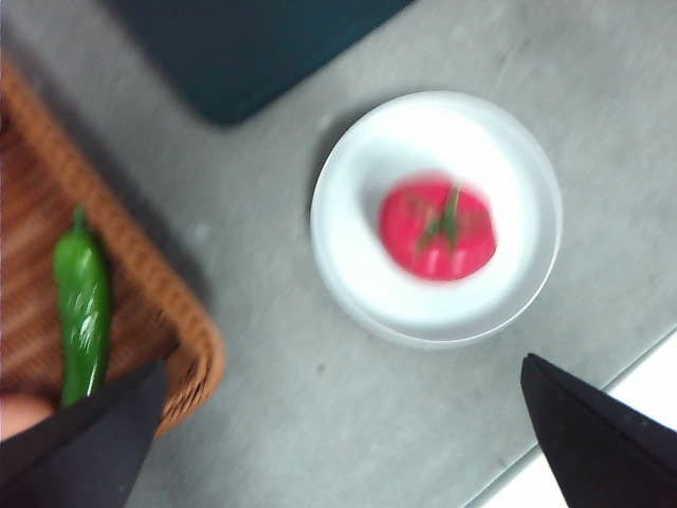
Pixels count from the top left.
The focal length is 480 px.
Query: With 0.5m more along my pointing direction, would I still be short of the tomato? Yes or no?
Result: No.
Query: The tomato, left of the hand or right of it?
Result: Right.
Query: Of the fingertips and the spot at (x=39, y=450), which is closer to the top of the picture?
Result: The fingertips.
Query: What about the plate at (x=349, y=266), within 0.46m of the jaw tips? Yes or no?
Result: Yes.
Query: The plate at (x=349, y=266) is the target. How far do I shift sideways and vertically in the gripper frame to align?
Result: 0.001m to the right / 0.066m down.
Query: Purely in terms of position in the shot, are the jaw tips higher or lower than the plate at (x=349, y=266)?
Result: Lower.
